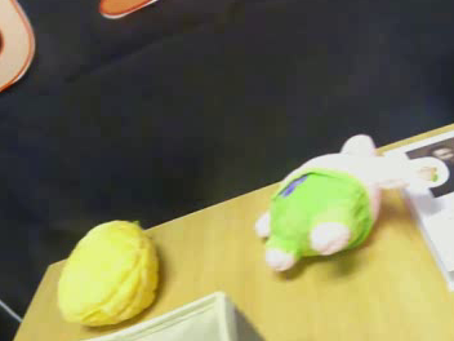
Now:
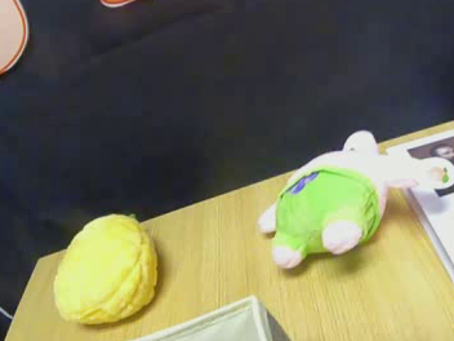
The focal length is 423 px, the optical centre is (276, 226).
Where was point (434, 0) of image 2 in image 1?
[429, 1]
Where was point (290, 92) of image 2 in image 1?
[290, 98]
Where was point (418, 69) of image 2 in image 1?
[418, 71]
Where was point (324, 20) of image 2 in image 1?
[320, 25]
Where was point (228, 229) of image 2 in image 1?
[229, 234]
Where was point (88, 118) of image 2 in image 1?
[94, 127]
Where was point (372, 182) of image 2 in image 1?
[362, 183]
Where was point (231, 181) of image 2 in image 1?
[235, 188]
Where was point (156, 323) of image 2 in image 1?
[154, 326]
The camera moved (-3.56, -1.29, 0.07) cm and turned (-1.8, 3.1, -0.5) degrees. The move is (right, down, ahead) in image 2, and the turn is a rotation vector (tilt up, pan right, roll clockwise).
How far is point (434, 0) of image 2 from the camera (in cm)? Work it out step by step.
Match in image 1: (429, 1)
Lens distortion: too large to triangulate
Depth by eye ≈ 58.7 cm
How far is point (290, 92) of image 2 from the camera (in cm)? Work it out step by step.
Match in image 1: (290, 98)
Lens distortion: too large to triangulate
Depth by eye ≈ 70.1 cm
